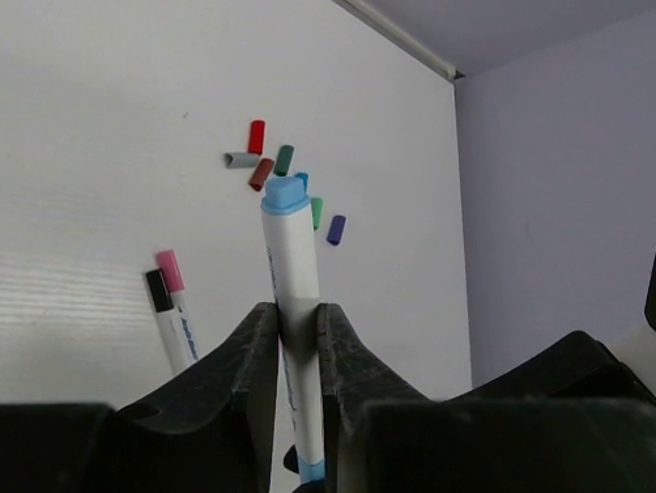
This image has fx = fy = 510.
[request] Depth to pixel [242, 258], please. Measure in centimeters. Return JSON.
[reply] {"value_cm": 42.6}
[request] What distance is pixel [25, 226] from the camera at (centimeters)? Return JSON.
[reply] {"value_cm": 30.4}
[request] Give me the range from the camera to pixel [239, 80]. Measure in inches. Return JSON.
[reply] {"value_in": 17.8}
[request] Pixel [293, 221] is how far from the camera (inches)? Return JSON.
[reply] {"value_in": 5.3}
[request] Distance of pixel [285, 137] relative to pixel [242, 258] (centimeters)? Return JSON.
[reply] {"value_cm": 13.1}
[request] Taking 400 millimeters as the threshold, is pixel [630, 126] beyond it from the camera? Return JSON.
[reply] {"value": true}
